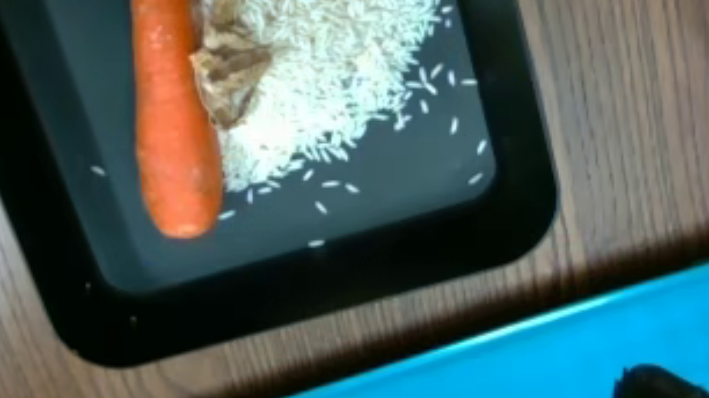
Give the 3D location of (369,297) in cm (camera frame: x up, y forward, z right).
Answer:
(-3.6, 28.6, 0.4)

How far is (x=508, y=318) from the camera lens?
333mm

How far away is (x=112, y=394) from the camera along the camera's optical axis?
32.5 centimetres

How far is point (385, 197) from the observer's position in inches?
12.07

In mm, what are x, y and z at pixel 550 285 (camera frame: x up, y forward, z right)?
(-35, 330, 80)

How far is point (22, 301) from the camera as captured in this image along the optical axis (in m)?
0.306

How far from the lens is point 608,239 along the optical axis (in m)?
0.327

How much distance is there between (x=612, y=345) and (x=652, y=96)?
0.108 metres

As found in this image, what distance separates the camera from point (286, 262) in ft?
1.013

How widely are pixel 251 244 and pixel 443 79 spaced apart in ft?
0.330

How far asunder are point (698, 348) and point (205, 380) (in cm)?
21.1

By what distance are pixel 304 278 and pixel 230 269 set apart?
31mm

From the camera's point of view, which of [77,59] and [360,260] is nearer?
[77,59]

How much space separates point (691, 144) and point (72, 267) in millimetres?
250

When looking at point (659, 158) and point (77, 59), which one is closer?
point (77, 59)

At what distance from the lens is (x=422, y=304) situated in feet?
1.072

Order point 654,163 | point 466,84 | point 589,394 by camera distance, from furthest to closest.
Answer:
point 589,394, point 654,163, point 466,84

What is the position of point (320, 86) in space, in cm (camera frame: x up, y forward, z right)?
(4.2, 27.9, -1.3)

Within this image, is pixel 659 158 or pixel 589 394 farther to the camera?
pixel 589 394

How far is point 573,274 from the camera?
0.330 m

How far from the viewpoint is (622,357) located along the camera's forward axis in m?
0.344

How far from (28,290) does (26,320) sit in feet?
0.047

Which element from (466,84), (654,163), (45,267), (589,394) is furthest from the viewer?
(589,394)
